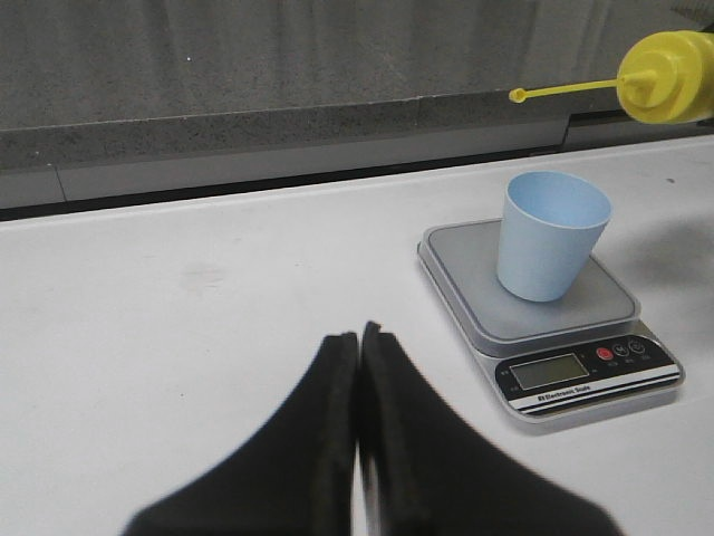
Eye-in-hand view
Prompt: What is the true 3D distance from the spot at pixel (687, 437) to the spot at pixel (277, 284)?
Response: Approximately 33.5 cm

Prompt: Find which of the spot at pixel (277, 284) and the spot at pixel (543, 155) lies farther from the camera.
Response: The spot at pixel (543, 155)

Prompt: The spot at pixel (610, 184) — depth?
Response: Approximately 65.3 cm

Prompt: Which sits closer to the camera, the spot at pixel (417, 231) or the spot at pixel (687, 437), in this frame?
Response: The spot at pixel (687, 437)

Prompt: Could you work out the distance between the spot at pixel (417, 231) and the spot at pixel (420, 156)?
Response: Approximately 13.1 cm

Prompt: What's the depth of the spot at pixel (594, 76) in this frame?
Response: Approximately 68.0 cm

